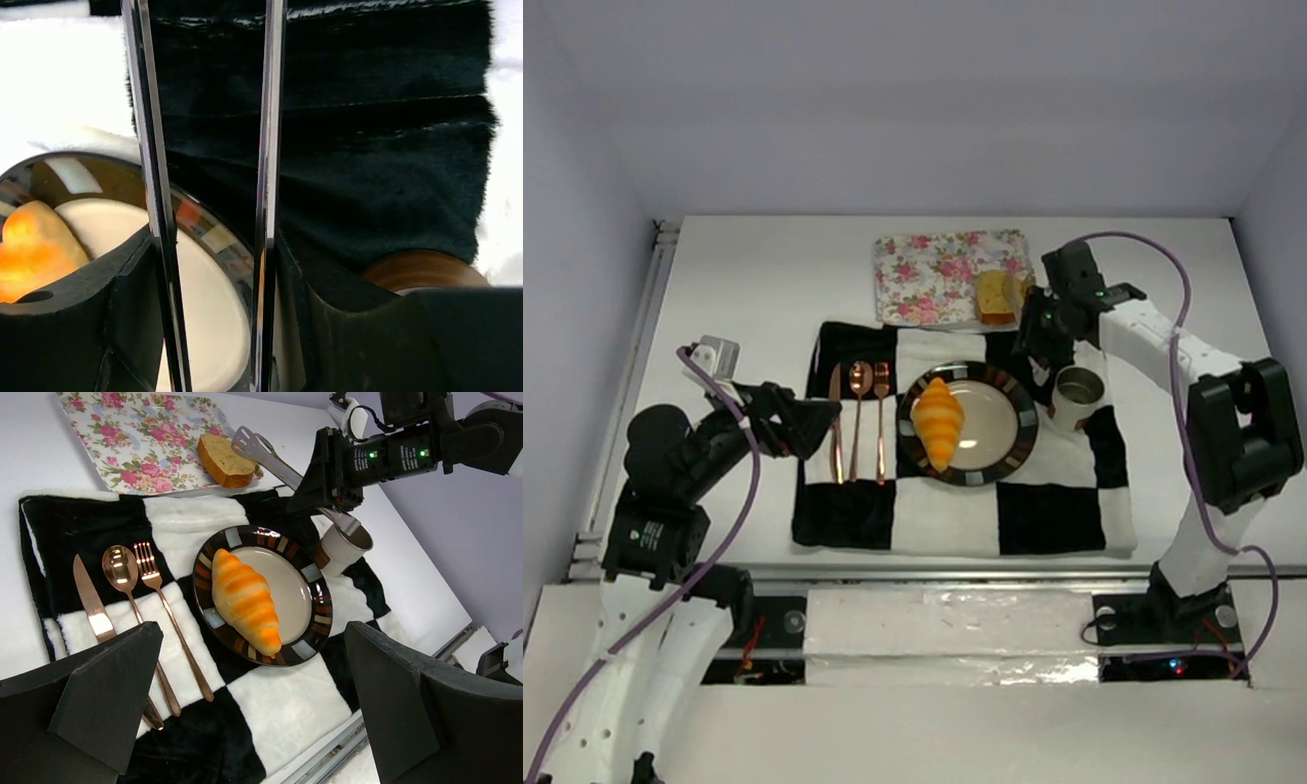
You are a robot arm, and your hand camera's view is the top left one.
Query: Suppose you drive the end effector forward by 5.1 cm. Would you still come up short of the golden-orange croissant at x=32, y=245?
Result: no
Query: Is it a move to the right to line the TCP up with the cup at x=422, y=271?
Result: yes
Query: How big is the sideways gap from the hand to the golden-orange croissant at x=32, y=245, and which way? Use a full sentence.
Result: The off-center distance of the golden-orange croissant at x=32, y=245 from the gripper centerline is 10.8 cm to the left.
